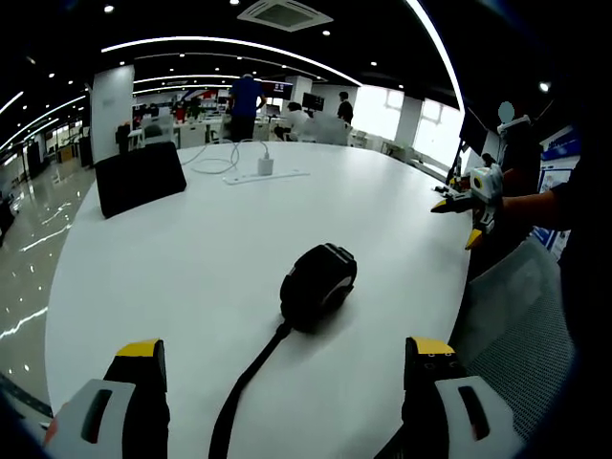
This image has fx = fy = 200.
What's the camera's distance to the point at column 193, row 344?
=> Roughly 17.3 cm
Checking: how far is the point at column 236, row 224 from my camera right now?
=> Roughly 35.8 cm
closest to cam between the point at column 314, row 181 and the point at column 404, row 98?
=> The point at column 314, row 181
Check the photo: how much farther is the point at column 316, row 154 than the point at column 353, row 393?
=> Roughly 81.9 cm
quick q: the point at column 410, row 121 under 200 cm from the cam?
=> Nope
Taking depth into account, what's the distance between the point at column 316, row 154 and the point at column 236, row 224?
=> Roughly 77.2 cm
